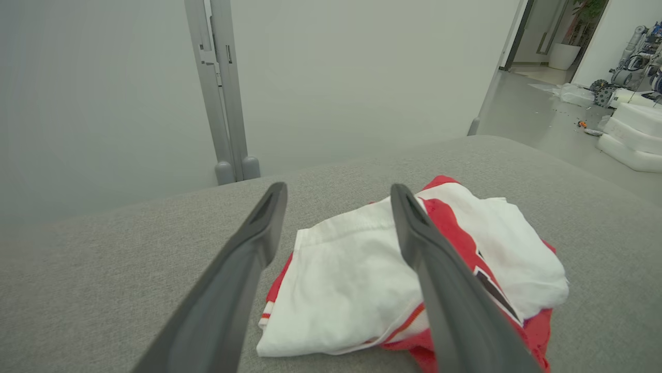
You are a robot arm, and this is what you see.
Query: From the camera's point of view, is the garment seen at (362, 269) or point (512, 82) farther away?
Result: point (512, 82)
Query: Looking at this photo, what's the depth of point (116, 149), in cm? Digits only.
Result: 49.0
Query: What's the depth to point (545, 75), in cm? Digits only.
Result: 392.9
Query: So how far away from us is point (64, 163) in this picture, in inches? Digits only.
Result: 18.0
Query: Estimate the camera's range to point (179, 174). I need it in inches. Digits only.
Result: 22.7
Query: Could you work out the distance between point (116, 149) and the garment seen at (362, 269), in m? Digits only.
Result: 0.571
